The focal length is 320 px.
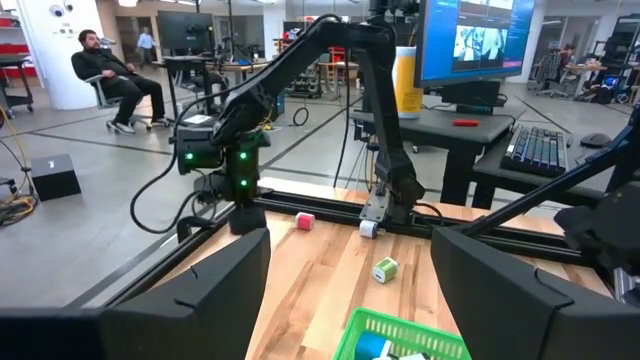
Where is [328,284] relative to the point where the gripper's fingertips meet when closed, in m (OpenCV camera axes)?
(-0.001, 0.152, 0.435)

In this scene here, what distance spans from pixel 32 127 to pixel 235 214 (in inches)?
222.14

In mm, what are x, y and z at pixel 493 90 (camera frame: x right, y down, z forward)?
(603, -327, 1137)

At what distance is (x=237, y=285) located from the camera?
77 millimetres

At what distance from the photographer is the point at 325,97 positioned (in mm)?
6141

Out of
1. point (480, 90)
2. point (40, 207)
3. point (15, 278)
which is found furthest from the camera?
point (40, 207)

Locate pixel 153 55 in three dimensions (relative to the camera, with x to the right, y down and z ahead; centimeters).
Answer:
(-283.6, -213.3, 537.6)

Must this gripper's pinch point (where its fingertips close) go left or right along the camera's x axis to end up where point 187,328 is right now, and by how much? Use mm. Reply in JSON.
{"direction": "left", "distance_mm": 33}

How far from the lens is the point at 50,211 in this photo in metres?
2.50

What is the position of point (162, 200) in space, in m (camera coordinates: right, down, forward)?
(-1.338, 0.147, 2.690)

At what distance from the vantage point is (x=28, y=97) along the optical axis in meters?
5.12

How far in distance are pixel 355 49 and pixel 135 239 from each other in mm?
2182

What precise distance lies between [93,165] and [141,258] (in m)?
2.00

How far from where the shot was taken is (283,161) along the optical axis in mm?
3565

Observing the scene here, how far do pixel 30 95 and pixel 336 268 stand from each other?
22.151 feet

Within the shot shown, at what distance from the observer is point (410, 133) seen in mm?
976

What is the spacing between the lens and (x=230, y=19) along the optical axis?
492.2 cm

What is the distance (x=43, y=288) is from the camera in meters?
1.74

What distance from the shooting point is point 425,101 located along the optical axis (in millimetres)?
1328

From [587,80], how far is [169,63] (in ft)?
20.90

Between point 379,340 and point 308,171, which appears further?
point 308,171

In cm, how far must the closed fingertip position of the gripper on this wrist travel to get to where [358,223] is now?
61.0

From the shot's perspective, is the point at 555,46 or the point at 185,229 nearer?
the point at 185,229

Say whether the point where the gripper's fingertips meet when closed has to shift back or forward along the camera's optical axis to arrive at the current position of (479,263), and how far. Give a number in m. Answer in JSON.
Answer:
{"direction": "back", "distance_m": 0.030}

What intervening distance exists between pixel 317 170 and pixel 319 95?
3.07 meters

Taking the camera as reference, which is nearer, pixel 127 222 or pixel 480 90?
pixel 480 90

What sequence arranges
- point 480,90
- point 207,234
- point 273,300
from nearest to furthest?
1. point 273,300
2. point 207,234
3. point 480,90
